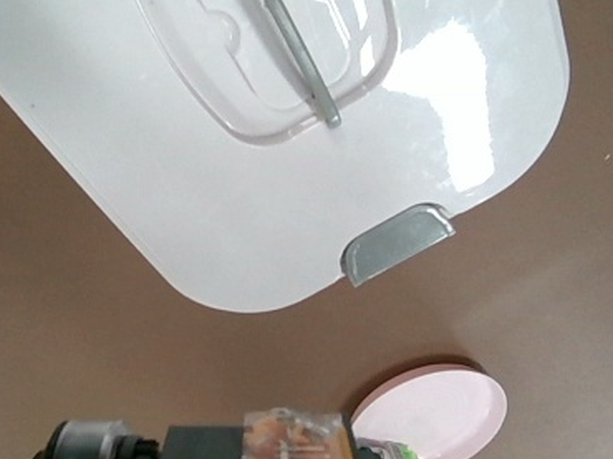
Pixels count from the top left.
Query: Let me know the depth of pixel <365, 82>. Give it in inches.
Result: 12.1 inches
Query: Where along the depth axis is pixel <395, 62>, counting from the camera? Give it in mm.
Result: 305 millimeters
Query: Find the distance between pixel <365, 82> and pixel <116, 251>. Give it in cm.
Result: 27.5 centimeters
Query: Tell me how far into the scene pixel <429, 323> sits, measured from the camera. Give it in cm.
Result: 63.5 centimeters
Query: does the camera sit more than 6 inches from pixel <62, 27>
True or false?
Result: True
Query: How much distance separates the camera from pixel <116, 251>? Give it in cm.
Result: 49.8 centimeters
